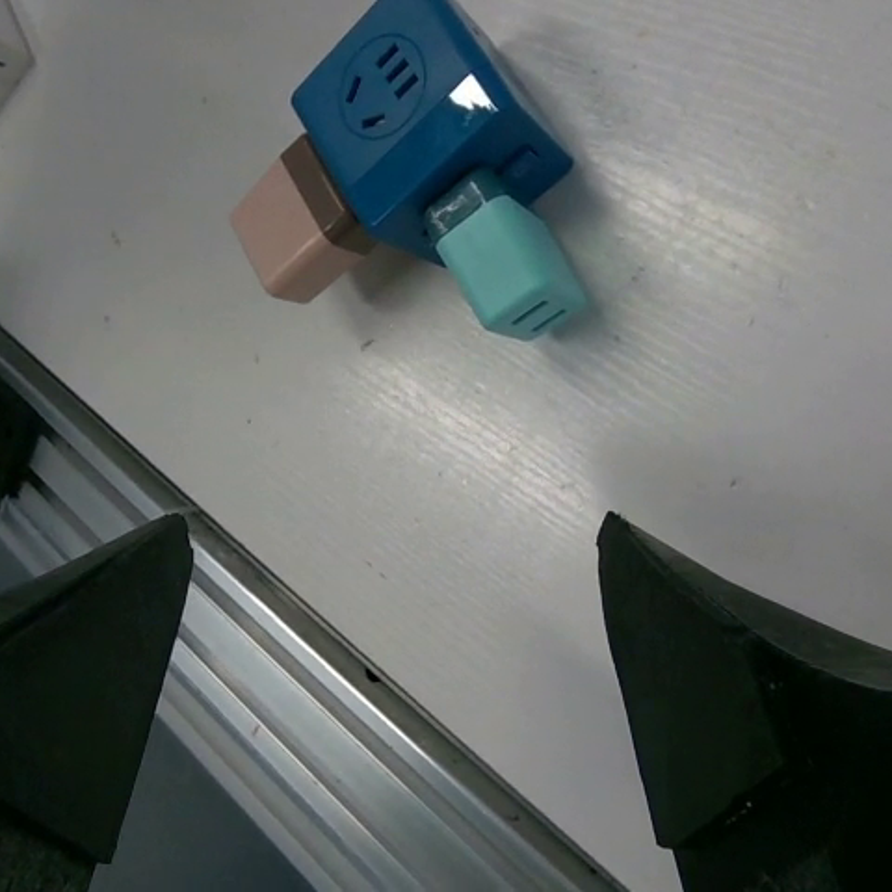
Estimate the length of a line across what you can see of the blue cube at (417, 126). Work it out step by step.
True size ≈ 6.1 cm
Edges: (335, 183), (504, 67)
Size in pixels = √((504 - 335)² + (183 - 67)²) = 205 px
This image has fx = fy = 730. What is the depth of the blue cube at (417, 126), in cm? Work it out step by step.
Distance = focal length × true size / size in pixels = 730 × 6.1 / 205 = 21.7 cm
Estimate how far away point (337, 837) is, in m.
0.306
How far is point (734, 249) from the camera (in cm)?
22.7
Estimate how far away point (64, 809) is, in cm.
9.7
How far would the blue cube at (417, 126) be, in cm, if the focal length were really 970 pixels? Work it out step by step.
Distance = focal length × true size / size in pixels = 970 × 6.1 / 205 = 28.9 cm
